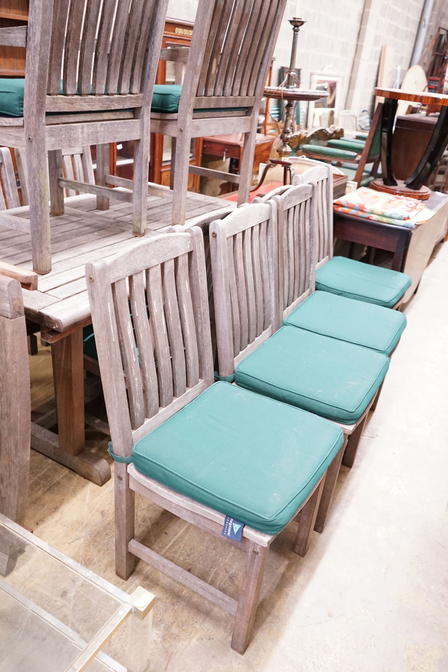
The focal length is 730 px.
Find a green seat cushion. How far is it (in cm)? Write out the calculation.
Pixel: (240, 455)
Edges: (135, 445), (330, 461)
Size in the image = sqrt((330 - 135)^2 + (461 - 445)^2) = 196 px
True size ≈ 57.2 cm
Depth = focal length * true size / size in the image = 730 * 57.2 / 196 = 213.0 cm
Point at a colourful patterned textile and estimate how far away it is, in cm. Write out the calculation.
Pixel: (383, 207)
Edges: (336, 200), (432, 215)
Size in the image = sqrt((432 - 336)^2 + (215 - 200)^2) = 97 px
True size ≈ 53.2 cm
Depth = focal length * true size / size in the image = 730 * 53.2 / 97 = 400.4 cm
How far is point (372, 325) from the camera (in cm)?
301.4
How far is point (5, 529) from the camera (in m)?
2.02
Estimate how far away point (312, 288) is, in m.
3.36
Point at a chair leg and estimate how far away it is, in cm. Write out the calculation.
Pixel: (38, 201)
Edges: (36, 127), (42, 273)
Size in the image = sqrt((42 - 36)^2 + (273 - 127)^2) = 146 px
True size ≈ 45.8 cm
Depth = focal length * true size / size in the image = 730 * 45.8 / 146 = 229.0 cm
